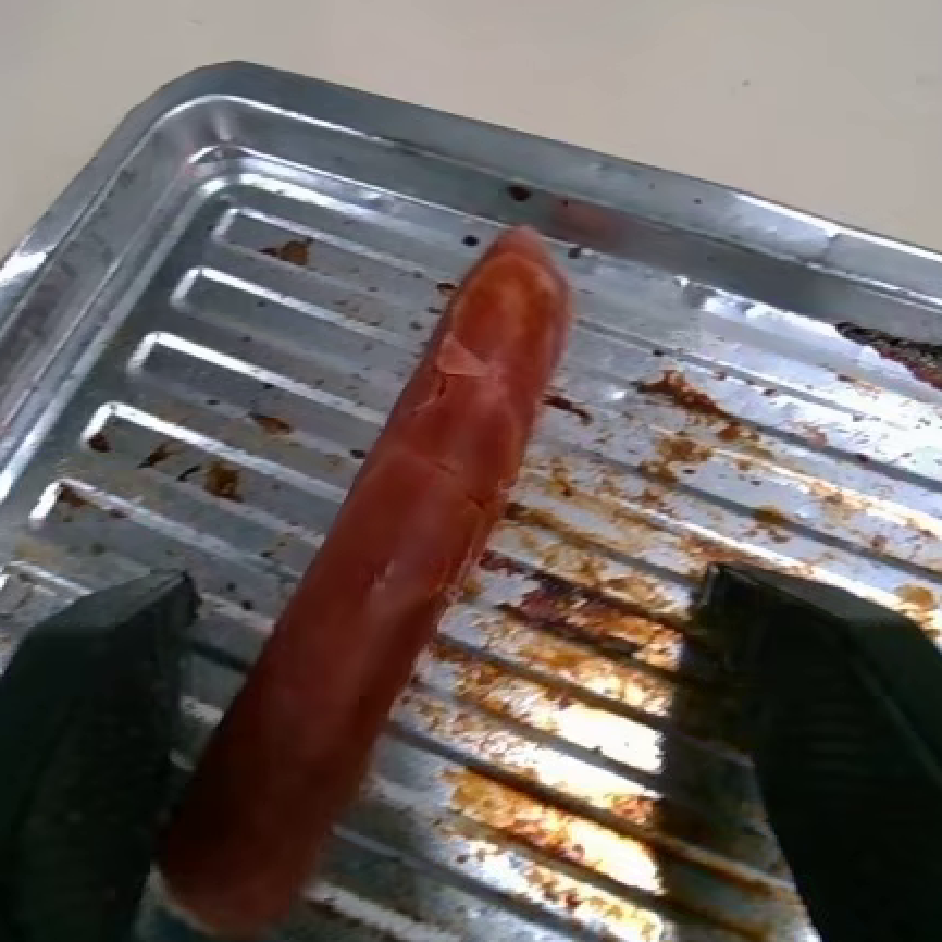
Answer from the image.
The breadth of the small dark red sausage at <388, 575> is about 1.7 cm.
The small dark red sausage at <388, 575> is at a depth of 9.5 cm.
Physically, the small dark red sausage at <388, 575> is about 9.5 cm in length.
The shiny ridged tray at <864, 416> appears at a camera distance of 12.4 cm.
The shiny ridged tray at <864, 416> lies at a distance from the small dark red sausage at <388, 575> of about 7.7 cm.
